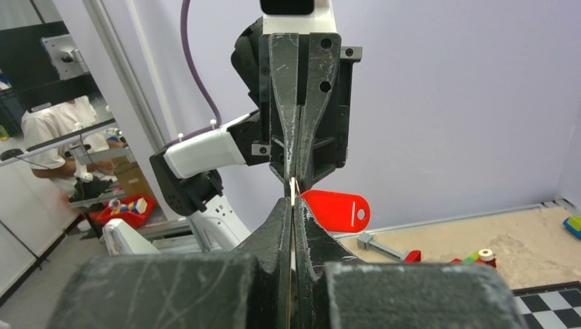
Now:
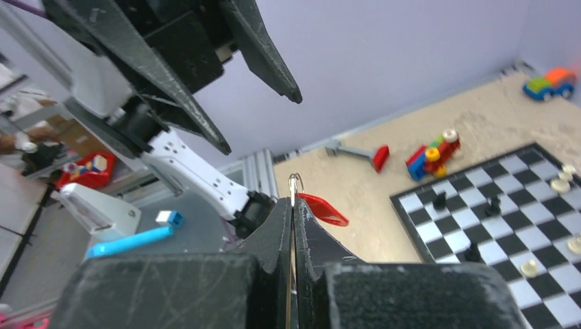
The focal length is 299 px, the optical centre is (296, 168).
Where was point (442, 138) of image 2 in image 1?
[477, 256]
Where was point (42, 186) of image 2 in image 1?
[74, 214]
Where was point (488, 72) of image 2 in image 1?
[528, 202]
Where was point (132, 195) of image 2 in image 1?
[161, 243]
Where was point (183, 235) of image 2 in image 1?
hidden
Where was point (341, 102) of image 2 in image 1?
[379, 199]
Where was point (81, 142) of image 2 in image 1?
[131, 183]
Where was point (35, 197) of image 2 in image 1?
[64, 223]
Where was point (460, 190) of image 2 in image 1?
hidden
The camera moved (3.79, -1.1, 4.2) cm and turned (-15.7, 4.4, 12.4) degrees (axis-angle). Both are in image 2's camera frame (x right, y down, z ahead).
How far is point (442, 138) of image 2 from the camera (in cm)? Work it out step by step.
In image 1: (477, 256)
Lens distortion: small
With the camera's turn undone = (477, 256) rotated by (15.7, -4.4, -12.4) degrees = (448, 135)
Parallax in x = 448 - 442 = 6 px, too small to triangulate
Depth ~ 65.4 cm
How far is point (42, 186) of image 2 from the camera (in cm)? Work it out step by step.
In image 1: (74, 214)
Lens distortion: small
With the camera's turn undone = (74, 214) rotated by (15.7, -4.4, -12.4) degrees = (50, 183)
Parallax in x = 50 - 42 = 8 px, too small to triangulate
Depth ~ 263.3 cm
